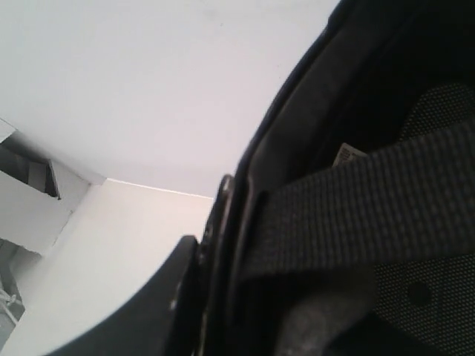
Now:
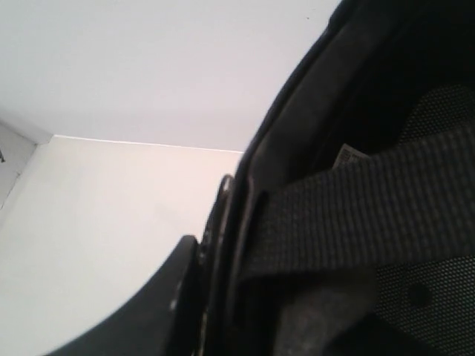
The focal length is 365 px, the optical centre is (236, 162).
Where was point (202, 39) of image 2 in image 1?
[252, 112]
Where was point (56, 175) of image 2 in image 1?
[105, 216]
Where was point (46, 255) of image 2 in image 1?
[91, 296]
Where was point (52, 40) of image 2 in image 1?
[113, 102]
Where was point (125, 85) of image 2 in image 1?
[175, 143]
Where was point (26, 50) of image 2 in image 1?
[89, 109]
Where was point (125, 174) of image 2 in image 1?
[170, 221]
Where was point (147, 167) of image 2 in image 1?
[191, 217]
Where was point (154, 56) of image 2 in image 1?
[205, 122]
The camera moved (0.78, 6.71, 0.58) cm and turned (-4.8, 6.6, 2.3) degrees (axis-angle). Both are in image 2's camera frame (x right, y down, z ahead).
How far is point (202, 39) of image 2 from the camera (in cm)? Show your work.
In image 1: (252, 112)
Lens distortion: small
Without the rotation = (252, 112) rotated by (4.8, -6.6, -2.3) degrees = (207, 80)
Disparity in y = 80 - 39 = 41 px
Pixels from centre = 80 - 162 = -82 px
Depth = (focal length × move down - pixels from centre × move ahead) / disparity = (365 × 6.71 - (-82) × 0.58) / 41 = (2449.15 - (-47.56)) / 41 = 2496.71 / 41 = 60.9 cm
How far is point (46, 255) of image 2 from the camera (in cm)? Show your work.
In image 1: (91, 296)
Lens distortion: small
Without the rotation = (91, 296) rotated by (4.8, -6.6, -2.3) degrees = (50, 275)
Disparity in y = 275 - 255 = 20 px
Pixels from centre = 275 - 162 = 113 px
Depth = (focal length × move down - pixels from centre × move ahead) / disparity = (365 × 6.71 - 113 × 0.58) / 20 = (2449.15 - 65.54) / 20 = 2383.61 / 20 = 119.2 cm
